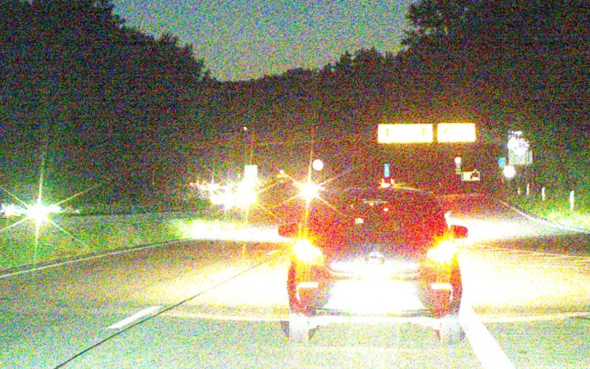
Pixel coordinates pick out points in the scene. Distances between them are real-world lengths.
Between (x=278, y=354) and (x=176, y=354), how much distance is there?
0.92 m

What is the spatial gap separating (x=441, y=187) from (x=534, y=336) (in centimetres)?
365

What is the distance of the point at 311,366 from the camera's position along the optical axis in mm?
18008

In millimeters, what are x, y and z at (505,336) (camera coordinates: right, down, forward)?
(2139, 1533, 21919)

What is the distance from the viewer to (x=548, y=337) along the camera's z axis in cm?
2190

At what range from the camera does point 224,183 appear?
78287mm

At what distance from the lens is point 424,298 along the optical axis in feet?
61.8

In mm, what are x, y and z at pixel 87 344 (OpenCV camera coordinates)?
(-1928, 1476, 20143)

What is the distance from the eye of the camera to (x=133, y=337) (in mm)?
21088

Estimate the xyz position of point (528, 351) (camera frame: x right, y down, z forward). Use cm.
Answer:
(214, 152, 1978)

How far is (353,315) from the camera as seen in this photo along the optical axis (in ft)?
61.5

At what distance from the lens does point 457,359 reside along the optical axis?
1890 cm

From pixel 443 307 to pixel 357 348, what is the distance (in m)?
1.54

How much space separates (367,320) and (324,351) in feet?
2.17

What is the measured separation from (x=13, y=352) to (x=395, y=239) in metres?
3.57

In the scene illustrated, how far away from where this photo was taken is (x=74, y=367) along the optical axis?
1767 cm

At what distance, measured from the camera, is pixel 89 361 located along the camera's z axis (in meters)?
18.4
